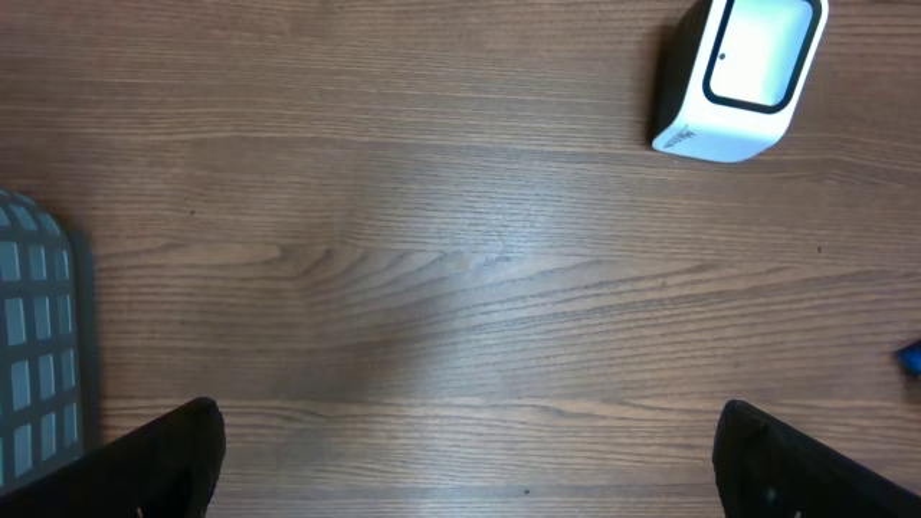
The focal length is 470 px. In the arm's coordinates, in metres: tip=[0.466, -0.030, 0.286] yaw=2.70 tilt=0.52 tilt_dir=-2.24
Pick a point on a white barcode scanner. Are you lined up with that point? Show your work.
White barcode scanner: at (740, 56)
Going straight down, the gripper lands at: (416, 318)
Error right in the image ~ 0.233 m
Error up in the image ~ 0.197 m
Image right, in the arm's axes = (cos(yaw), sin(yaw)) = (cos(2.70), sin(2.70)) = (-0.904, 0.427)
Image up, in the arm's axes = (-sin(yaw), cos(yaw)) = (-0.427, -0.904)
Move = error right * image right + error up * image up = 0.233 * (-0.904, 0.427) + 0.197 * (-0.427, -0.904) = (-0.295, -0.079) m
Target = tip + move = (0.466, -0.030) + (-0.295, -0.079) = (0.171, -0.109) m
Length of the move = sqrt((-0.295)**2 + (-0.079)**2) = 0.305 m
Lined up (within 0.02 m)? 0.305 >= 0.02, so no
